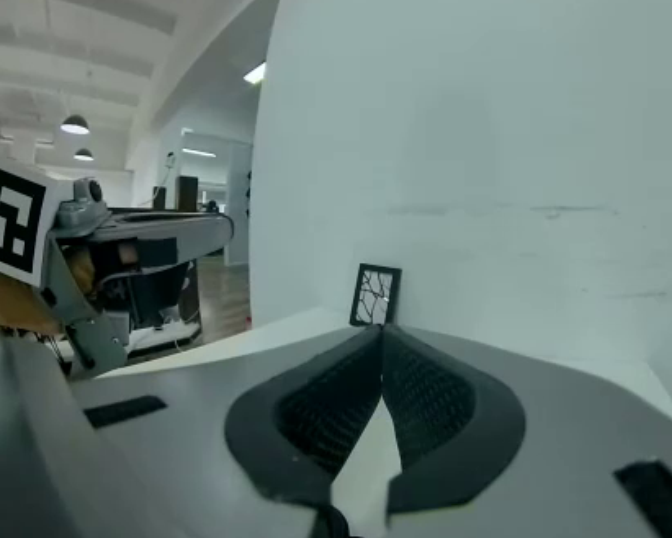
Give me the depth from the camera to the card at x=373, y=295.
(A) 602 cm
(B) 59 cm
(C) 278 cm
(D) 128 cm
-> B
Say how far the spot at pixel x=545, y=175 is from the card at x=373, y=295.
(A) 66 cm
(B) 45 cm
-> B
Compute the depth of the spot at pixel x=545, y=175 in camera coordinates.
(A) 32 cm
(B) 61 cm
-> A
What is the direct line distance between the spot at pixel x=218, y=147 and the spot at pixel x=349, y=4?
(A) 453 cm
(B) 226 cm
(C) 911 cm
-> A
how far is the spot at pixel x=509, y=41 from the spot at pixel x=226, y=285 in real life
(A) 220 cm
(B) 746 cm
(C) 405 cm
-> C
